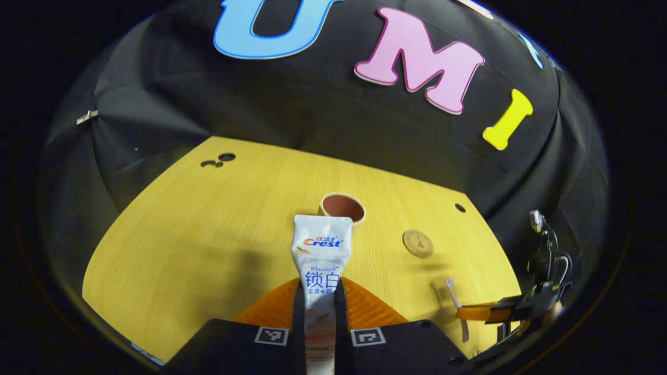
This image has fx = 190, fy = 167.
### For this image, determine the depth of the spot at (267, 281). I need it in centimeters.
23.7

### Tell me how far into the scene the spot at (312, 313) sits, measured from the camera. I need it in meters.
0.097

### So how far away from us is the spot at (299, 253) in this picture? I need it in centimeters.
12.8

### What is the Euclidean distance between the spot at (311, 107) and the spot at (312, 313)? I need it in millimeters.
515

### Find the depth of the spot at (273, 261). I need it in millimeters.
270

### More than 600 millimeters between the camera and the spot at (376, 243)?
nope

